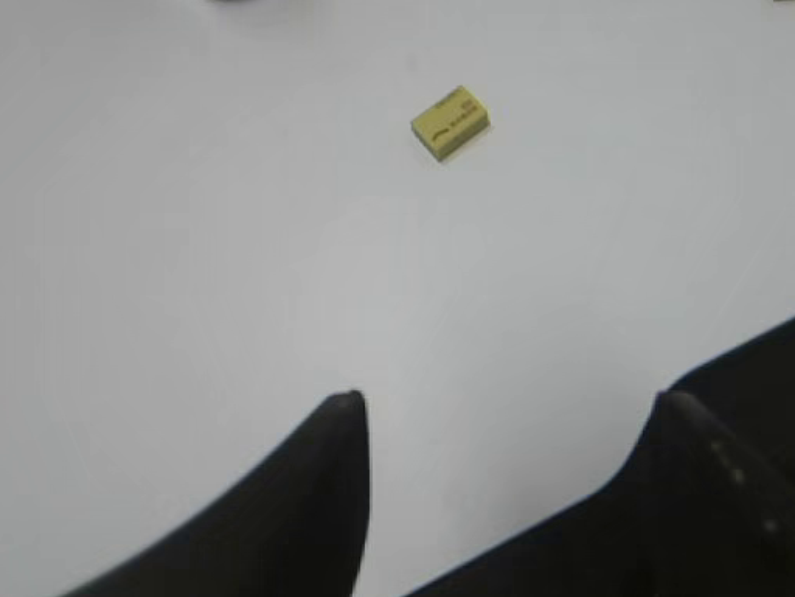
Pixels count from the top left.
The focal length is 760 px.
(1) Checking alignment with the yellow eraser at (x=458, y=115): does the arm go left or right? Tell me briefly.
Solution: Left, that's it.
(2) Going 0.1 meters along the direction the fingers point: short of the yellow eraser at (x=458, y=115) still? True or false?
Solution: True
